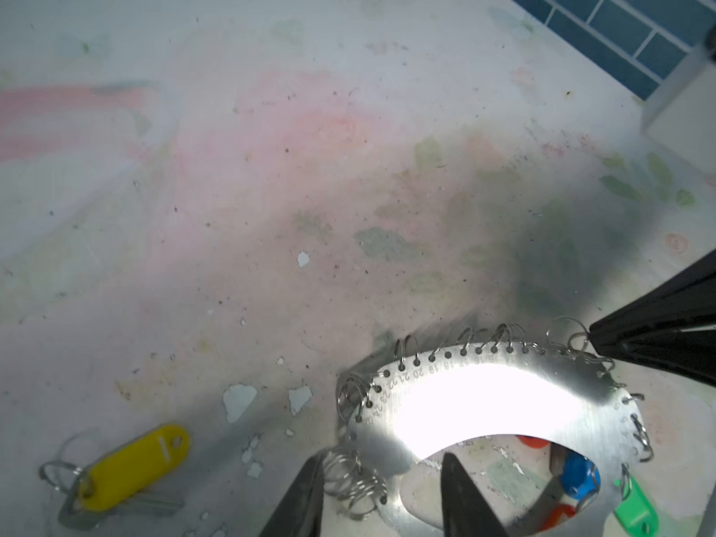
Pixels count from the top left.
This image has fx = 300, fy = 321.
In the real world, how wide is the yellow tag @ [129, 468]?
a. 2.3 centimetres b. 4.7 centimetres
a.
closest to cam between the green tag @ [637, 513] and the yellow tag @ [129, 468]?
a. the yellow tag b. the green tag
a.
